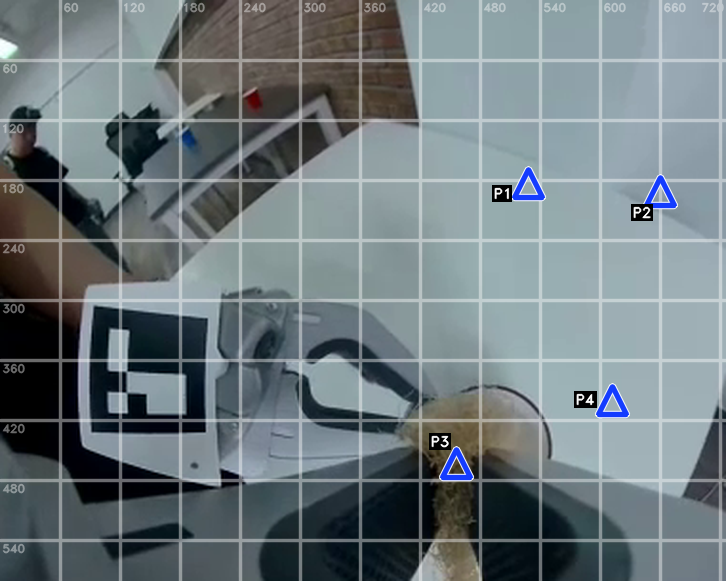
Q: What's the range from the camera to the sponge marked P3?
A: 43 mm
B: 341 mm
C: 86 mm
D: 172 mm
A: C: 86 mm
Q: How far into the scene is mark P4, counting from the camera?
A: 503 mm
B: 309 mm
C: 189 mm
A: C: 189 mm
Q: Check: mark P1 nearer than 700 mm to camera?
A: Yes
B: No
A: A: Yes
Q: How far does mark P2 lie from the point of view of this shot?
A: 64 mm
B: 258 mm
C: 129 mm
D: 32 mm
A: B: 258 mm
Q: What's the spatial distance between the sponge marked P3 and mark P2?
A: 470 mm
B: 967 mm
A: A: 470 mm
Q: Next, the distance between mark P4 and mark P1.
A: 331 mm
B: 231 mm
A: A: 331 mm
